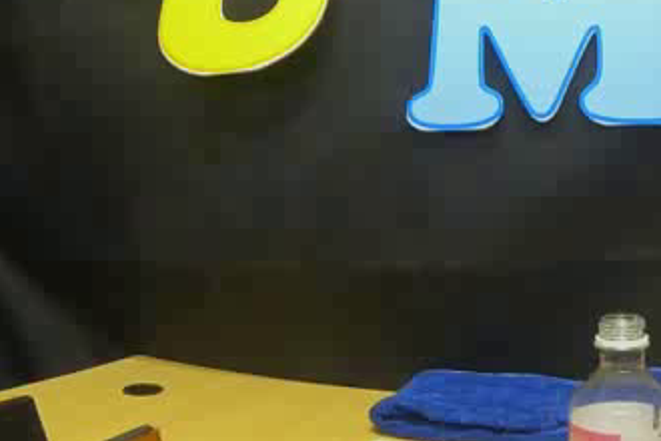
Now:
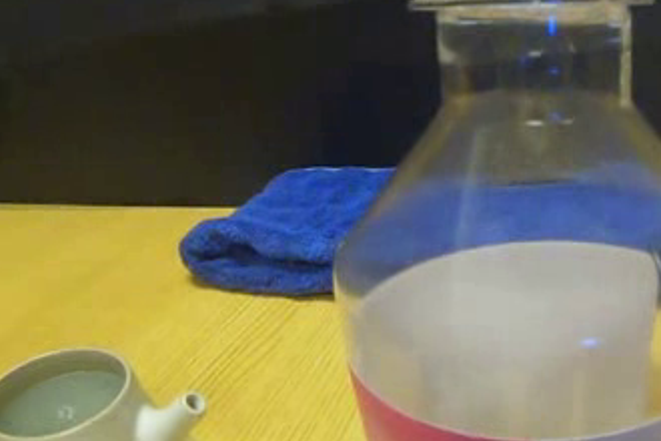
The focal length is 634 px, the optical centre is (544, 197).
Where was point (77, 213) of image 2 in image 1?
[247, 377]
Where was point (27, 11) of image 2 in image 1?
[225, 225]
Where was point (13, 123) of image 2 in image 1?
[198, 303]
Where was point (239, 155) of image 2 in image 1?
[379, 355]
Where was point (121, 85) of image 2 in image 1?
[303, 295]
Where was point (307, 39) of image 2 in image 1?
[448, 284]
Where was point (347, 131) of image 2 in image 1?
[470, 346]
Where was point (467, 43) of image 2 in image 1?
[604, 355]
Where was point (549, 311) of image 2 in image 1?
[621, 415]
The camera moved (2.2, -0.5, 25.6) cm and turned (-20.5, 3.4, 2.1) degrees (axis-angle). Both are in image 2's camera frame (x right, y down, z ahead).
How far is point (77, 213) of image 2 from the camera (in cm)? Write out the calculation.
Same point in image 1: (247, 377)
Lens distortion: too large to triangulate
Depth: about 46.4 cm
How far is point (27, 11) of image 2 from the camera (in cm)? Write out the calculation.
Same point in image 1: (225, 225)
Lens distortion: too large to triangulate
Depth: about 38.9 cm
